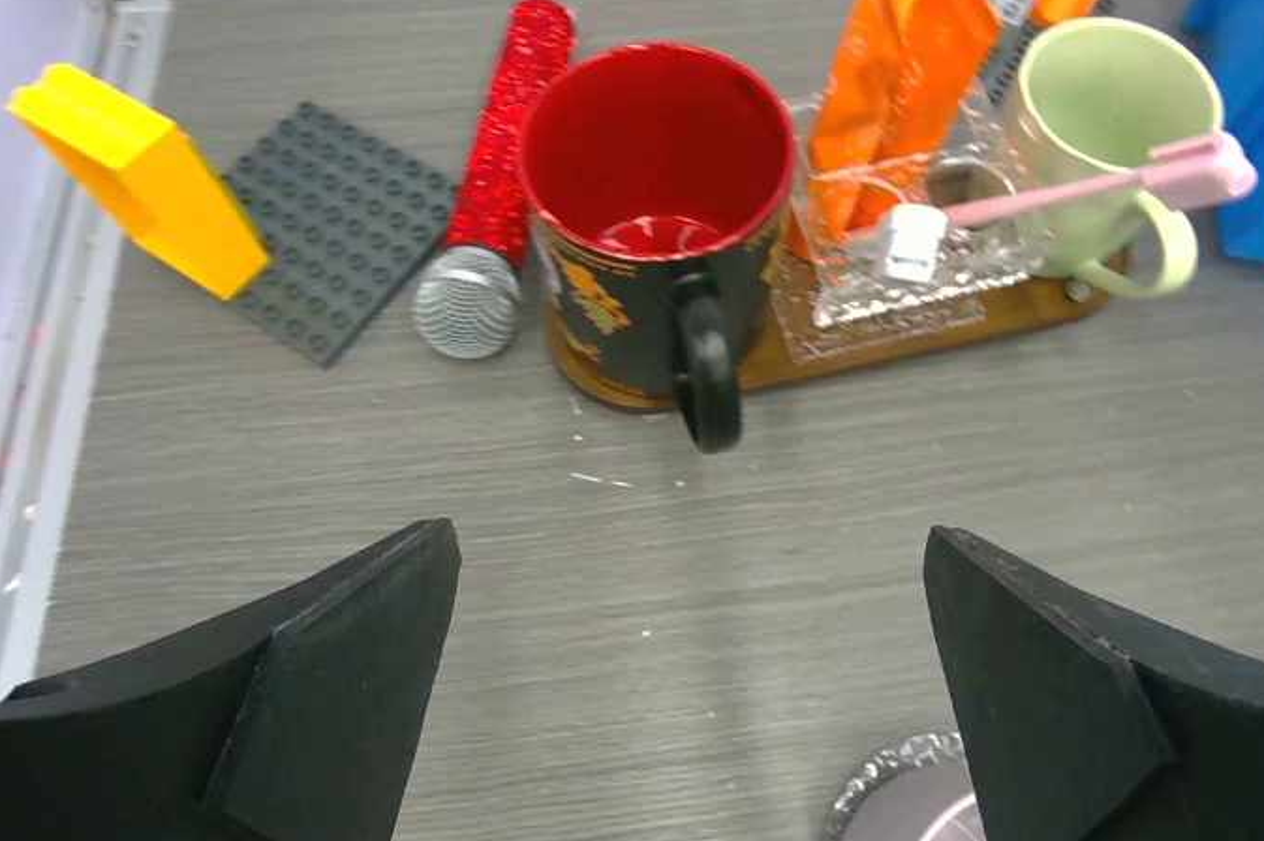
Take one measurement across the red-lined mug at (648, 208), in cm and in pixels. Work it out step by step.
Real size ≈ 14.3 cm
Edges: (619, 388), (675, 43)
Size in the image = sqrt((675 - 619)^2 + (388 - 43)^2) = 350 px
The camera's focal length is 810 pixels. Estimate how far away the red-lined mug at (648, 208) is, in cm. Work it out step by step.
Distance = focal length * real size / size in the image = 810 * 14.3 / 350 = 33.1 cm
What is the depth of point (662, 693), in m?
0.356
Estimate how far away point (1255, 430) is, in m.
0.412
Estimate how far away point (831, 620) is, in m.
0.369
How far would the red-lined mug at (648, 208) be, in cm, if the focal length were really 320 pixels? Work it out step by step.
Distance = focal length * real size / size in the image = 320 * 14.3 / 350 = 13.1 cm
